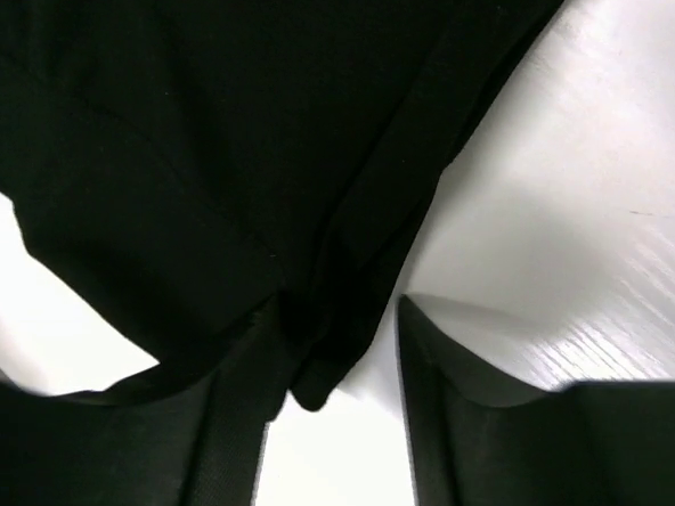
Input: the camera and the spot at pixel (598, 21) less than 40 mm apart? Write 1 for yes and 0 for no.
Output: 0
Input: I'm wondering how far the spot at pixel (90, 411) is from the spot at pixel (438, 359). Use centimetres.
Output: 6.4 cm
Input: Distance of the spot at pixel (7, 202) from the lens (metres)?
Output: 0.254 m
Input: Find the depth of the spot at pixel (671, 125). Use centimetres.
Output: 9.4 cm
